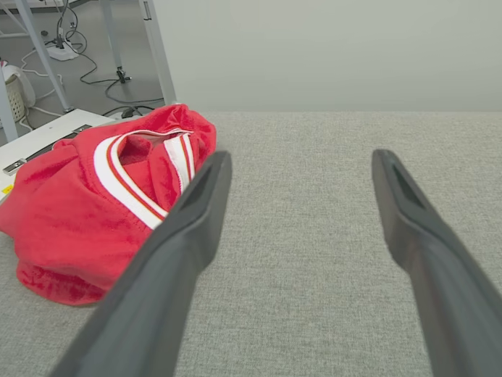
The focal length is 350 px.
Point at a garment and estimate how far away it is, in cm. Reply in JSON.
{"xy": [96, 191], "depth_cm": 22.9}
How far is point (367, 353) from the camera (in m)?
0.19
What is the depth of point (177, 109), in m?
0.36
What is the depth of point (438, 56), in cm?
58.8
